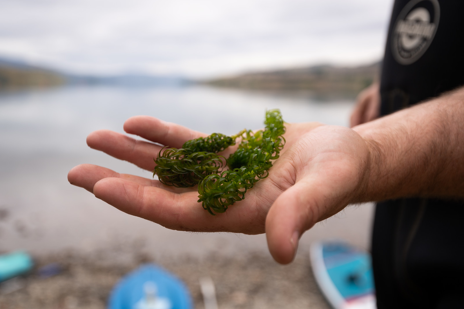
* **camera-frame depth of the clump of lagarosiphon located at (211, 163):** 8.0 inches
